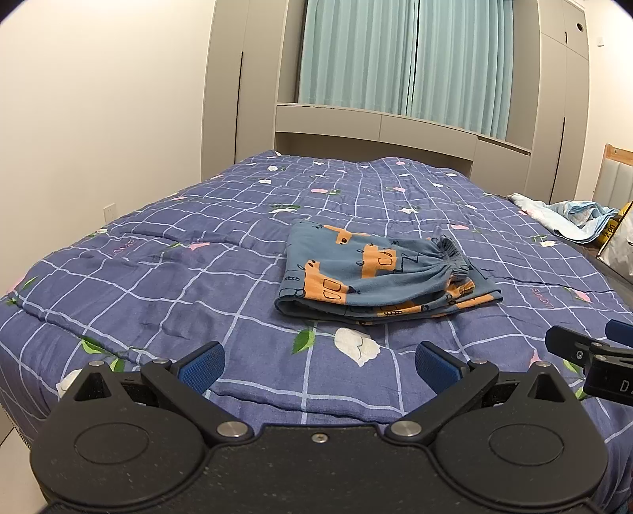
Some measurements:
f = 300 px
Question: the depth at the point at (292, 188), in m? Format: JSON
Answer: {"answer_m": 0.739}

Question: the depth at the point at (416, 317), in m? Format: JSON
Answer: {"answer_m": 0.270}

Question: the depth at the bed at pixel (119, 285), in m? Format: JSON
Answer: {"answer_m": 0.268}

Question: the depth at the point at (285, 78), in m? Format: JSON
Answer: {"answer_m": 1.770}

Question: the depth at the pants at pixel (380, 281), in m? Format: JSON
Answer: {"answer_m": 0.285}

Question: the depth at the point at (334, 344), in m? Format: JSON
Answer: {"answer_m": 0.235}

